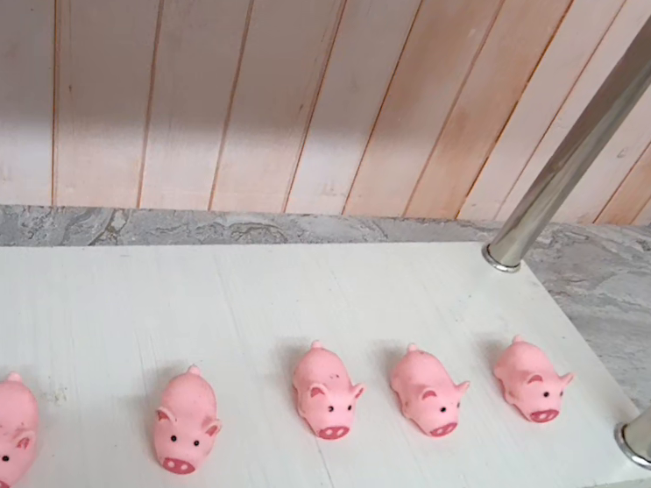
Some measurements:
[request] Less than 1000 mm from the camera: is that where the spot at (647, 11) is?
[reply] Yep.
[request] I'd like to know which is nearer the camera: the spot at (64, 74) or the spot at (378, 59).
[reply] The spot at (64, 74).
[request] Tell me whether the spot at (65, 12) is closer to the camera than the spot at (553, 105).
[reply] Yep.
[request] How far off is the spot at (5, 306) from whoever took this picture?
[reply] 306 mm.
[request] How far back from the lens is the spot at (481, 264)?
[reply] 479 mm.
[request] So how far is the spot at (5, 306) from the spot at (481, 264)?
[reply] 341 mm.
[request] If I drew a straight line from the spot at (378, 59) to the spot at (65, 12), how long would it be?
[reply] 255 mm.
